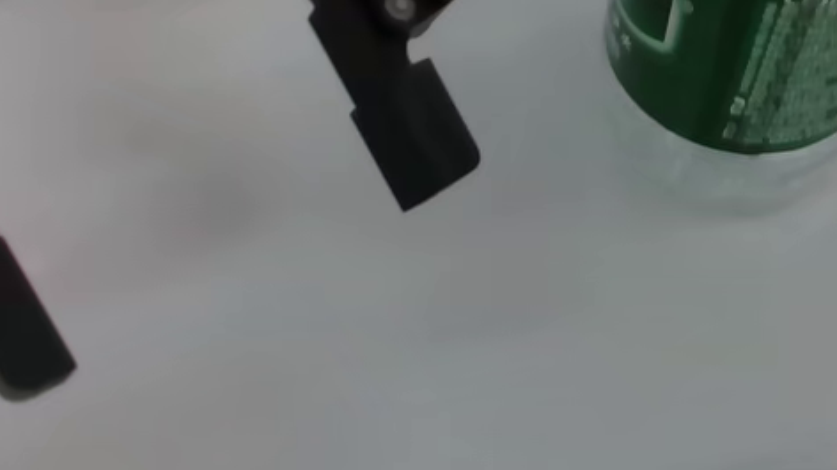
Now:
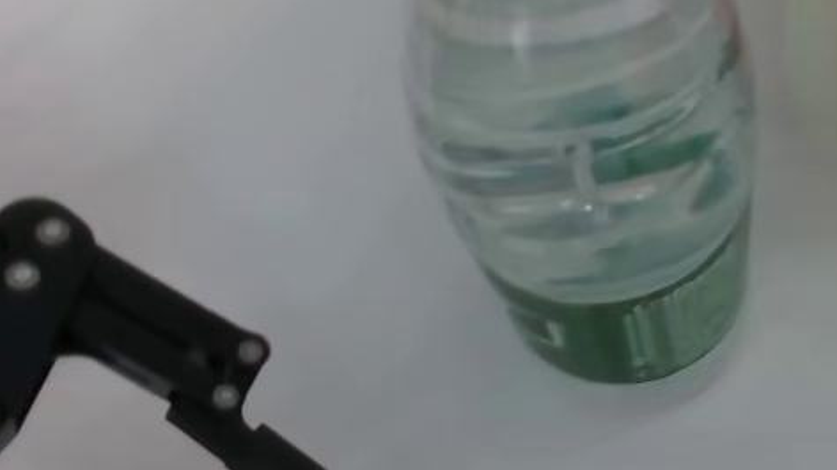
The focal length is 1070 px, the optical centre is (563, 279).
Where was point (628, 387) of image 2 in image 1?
[702, 149]
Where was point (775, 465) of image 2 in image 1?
[814, 308]
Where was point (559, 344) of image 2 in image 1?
[667, 47]
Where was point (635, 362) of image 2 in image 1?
[733, 105]
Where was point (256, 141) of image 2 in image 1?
out of view
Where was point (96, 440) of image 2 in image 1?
[117, 16]
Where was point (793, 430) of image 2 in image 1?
out of view
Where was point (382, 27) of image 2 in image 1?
out of view
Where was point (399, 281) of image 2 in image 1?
out of view
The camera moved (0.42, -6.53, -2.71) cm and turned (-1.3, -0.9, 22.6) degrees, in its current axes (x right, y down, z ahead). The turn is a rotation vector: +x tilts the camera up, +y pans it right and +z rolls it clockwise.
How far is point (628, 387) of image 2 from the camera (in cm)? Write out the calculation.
Same point in image 1: (702, 149)
Lens distortion: small
With the camera's turn undone = (702, 149) rotated by (1.3, 0.9, -22.6) degrees = (653, 78)
Shift in y = 78 - 387 = -309 px
Pixels from centre = 78 - 279 = -201 px
Depth = (focal length * move down - pixels from centre * move ahead) / shift = (1070 * (-6.53) - (-201) * (-2.71)) / (-309) = (-6987.1 - 544.71) / (-309) = -7531.81 / (-309) = 24.4 cm
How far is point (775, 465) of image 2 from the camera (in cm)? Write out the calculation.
Same point in image 1: (814, 308)
Lens distortion: small
With the camera's turn undone = (814, 308) rotated by (1.3, 0.9, -22.6) degrees = (819, 182)
Shift in y = 182 - 465 = -283 px
Pixels from centre = 182 - 279 = -97 px
Depth = (focal length * move down - pixels from centre * move ahead) / shift = (1070 * (-6.53) - (-97) * (-2.71)) / (-283) = (-6987.1 - 262.87) / (-283) = -7249.97 / (-283) = 25.6 cm
